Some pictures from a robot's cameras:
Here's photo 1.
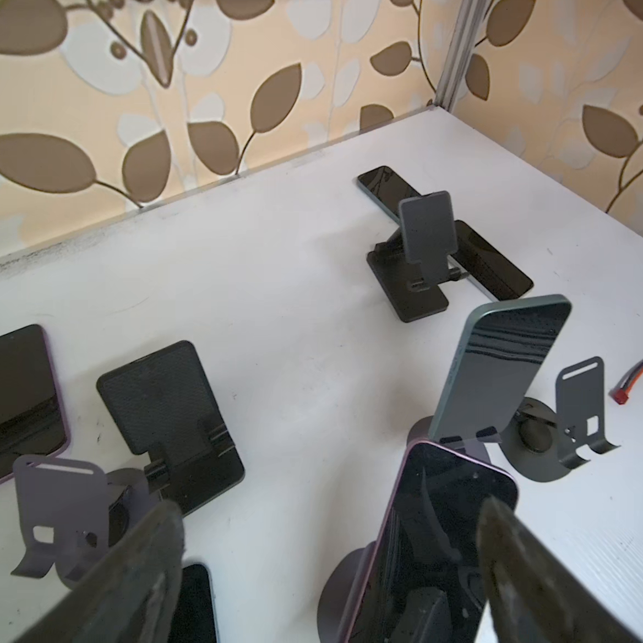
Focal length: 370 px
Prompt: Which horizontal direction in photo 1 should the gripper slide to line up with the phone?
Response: left

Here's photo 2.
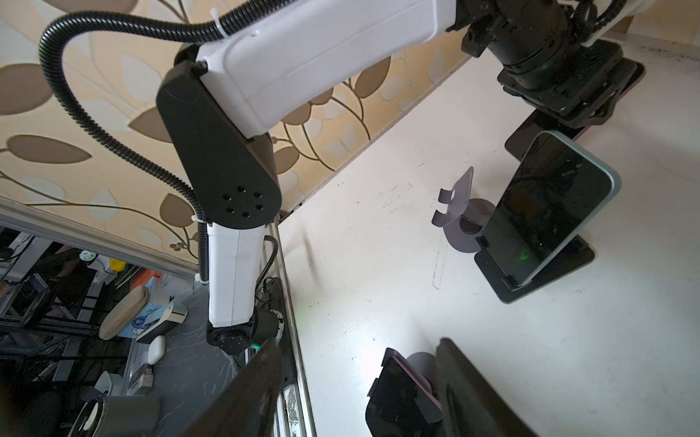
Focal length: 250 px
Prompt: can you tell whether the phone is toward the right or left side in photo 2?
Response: right

